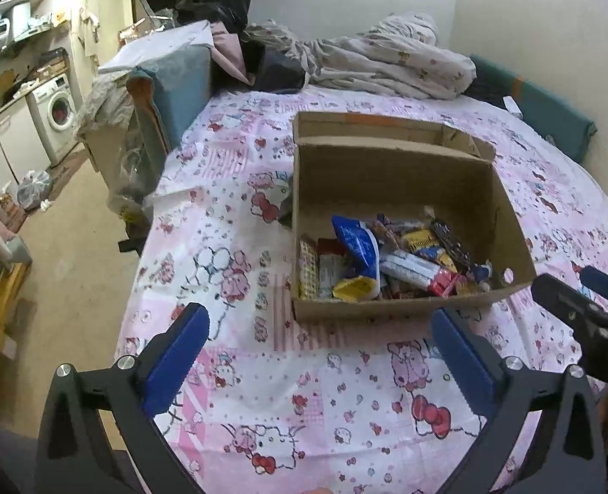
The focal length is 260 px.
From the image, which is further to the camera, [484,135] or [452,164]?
[484,135]

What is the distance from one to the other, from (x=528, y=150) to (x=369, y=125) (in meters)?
0.68

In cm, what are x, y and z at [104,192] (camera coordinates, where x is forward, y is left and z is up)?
(121.2, 119.4, 30.0)

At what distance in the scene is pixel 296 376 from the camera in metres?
0.25

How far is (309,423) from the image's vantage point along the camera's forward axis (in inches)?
8.41

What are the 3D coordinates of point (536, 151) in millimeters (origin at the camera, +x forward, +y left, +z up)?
(618, -831, 330)

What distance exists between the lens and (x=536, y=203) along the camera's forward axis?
16.57 inches

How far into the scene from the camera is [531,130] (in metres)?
0.75

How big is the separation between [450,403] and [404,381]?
62 millimetres

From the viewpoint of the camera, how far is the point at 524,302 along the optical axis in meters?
0.28

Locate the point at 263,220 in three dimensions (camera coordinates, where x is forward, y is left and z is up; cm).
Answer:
(39.1, 6.1, 3.9)

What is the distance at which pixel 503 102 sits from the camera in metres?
0.88

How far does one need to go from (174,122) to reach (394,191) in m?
0.46

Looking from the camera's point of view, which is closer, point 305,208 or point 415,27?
point 305,208

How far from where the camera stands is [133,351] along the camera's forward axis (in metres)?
0.25

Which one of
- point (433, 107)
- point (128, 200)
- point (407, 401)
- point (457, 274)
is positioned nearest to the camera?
point (407, 401)

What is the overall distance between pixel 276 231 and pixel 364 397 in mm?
251

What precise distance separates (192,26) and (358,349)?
1104 millimetres

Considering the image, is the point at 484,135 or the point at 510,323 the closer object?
the point at 510,323

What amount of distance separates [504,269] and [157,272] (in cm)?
48.2

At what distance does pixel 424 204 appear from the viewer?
376 millimetres

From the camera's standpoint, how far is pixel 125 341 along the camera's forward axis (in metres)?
0.26

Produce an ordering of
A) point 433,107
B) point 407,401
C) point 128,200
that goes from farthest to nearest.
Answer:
point 433,107 → point 128,200 → point 407,401
